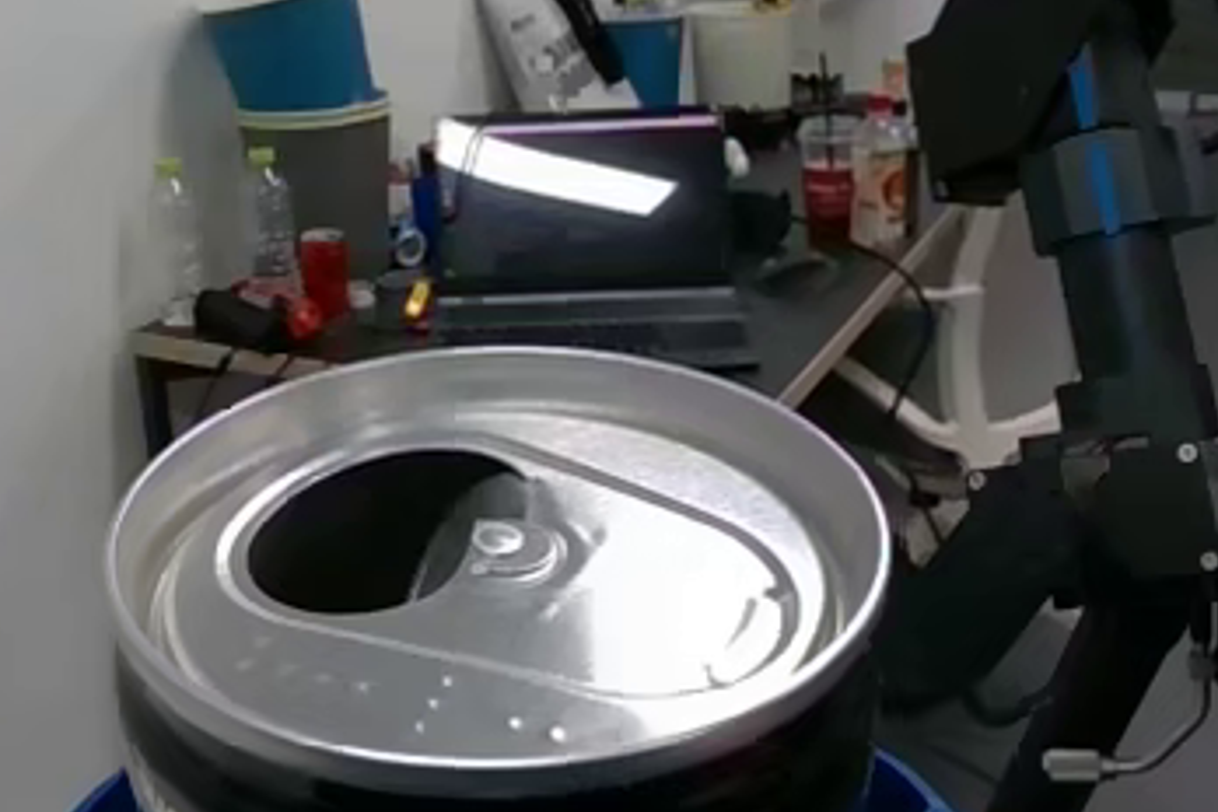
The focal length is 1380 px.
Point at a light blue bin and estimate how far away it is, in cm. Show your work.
Location: (309, 36)
Edges: (221, 63), (361, 32)
Apparent size = sqrt((361 - 221)**2 + (63 - 32)**2) = 143 px
Real size ~ 17.7 cm
Depth = focal length * real size / apparent size = 1380 * 17.7 / 143 = 170.8 cm
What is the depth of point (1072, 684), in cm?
63.3
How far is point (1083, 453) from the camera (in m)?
0.351
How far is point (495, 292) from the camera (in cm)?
168.3
